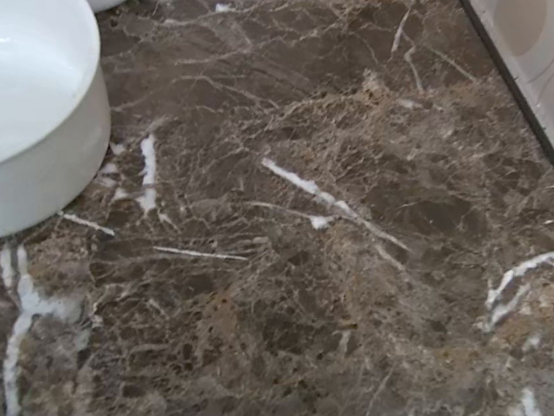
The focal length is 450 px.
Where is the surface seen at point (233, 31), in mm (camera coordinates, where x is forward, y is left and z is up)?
(269, 23, 94)

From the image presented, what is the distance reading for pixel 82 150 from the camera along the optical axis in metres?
0.181

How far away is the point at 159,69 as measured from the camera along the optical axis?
0.806ft

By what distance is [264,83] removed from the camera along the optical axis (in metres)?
0.256

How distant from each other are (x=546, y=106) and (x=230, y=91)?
26.4 cm

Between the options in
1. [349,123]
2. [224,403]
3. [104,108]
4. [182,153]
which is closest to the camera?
[224,403]

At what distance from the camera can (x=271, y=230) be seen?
21.2 centimetres

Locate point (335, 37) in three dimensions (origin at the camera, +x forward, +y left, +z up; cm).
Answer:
(28.4, -3.8, 9.9)

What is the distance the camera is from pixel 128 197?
209 millimetres

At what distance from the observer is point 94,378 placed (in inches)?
6.75

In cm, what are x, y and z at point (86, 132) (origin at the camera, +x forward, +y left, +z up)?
(17.8, 7.0, 2.6)

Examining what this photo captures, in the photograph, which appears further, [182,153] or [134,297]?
[182,153]

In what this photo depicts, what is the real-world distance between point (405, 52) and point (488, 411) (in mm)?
208

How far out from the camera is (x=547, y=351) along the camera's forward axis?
0.668ft

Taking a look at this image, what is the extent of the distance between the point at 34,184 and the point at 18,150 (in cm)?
2.0

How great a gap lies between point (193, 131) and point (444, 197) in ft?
0.450

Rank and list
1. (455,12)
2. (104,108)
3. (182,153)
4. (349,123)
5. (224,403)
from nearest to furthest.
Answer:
(224,403) < (104,108) < (182,153) < (349,123) < (455,12)

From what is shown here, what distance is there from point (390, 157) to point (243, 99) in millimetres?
86

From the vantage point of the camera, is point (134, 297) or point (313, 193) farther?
point (313, 193)

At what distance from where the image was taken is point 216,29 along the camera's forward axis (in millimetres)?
268

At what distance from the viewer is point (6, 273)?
18.5 centimetres

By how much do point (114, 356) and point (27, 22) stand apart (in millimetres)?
137

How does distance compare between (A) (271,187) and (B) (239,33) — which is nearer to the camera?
(A) (271,187)
